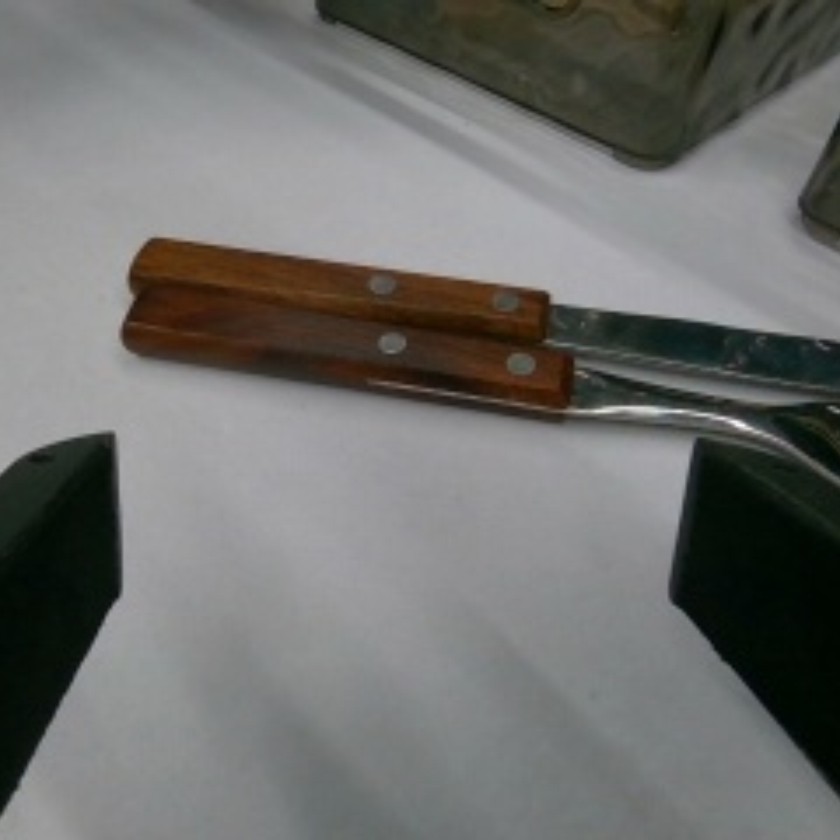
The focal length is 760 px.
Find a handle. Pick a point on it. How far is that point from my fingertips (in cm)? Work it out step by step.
Where the fingertips would meet: pixel (381, 464), depth ≈ 11.2 cm
Handle: pixel (365, 292), depth ≈ 16.8 cm
Forward = object depth − fingertip depth = 16.8 − 11.2 = 5.6 cm
Right of the fingertips ≈ 0.1 cm
Down from the fingertips ≈ -3.5 cm
Straight-line distance = √(forward² + right² + down²) = √(5.6² + 0.1² + (-3.5)²) = 6.6 cm
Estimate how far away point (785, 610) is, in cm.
7.6
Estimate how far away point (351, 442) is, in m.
0.156
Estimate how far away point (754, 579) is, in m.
0.081
